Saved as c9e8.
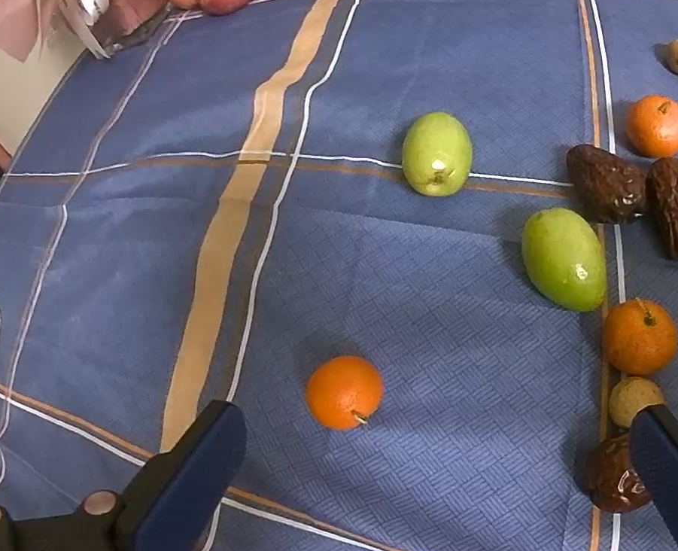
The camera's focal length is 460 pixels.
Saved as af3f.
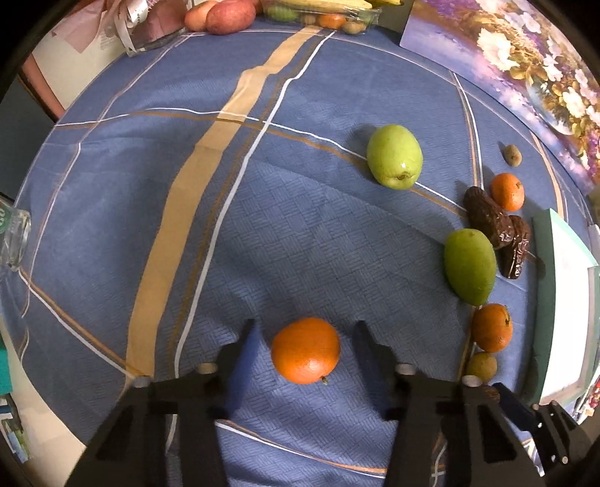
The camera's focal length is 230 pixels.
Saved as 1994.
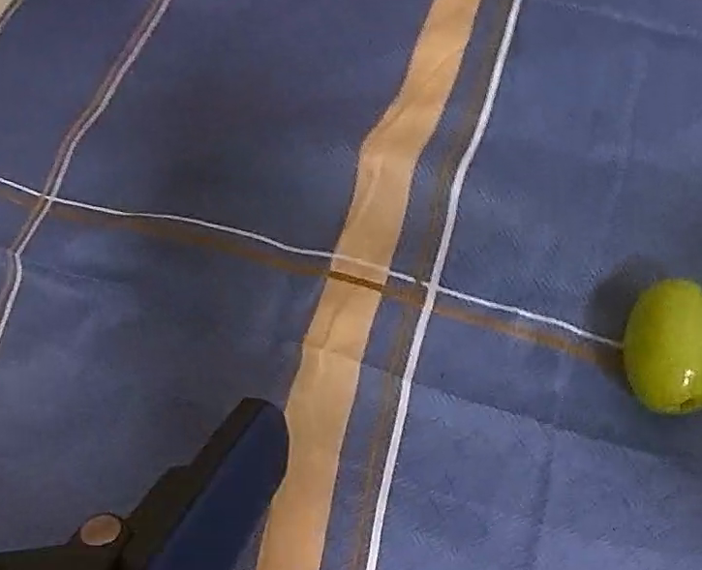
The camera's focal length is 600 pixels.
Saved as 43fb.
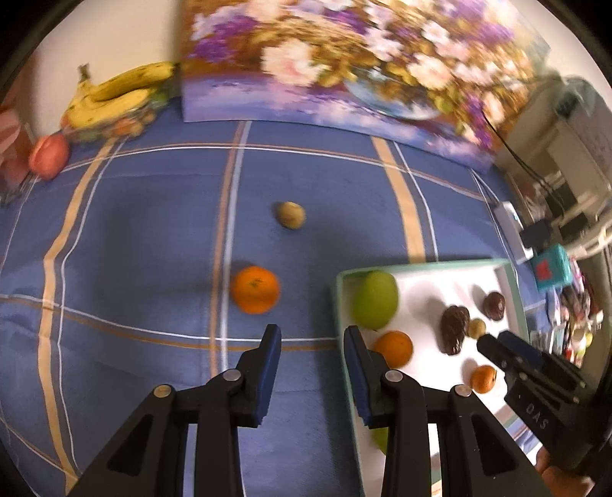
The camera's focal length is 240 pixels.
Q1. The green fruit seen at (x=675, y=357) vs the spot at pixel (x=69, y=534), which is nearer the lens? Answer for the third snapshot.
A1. the green fruit seen at (x=675, y=357)

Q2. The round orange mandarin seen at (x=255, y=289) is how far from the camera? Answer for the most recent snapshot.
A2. 0.173 m

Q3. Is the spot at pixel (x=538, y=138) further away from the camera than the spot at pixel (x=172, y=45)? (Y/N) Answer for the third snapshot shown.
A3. N

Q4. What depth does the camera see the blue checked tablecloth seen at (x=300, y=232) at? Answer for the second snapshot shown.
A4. 0.137 m

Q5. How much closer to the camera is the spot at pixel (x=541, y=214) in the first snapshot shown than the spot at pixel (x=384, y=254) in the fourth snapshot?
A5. 0.042 m

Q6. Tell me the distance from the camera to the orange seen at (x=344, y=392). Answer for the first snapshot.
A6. 0.194 m

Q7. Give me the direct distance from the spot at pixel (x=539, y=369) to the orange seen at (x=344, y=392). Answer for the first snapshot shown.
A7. 0.090 m

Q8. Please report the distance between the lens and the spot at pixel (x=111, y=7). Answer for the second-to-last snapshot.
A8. 0.376 m

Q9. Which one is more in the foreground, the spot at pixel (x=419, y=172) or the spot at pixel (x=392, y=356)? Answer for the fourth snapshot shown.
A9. the spot at pixel (x=392, y=356)

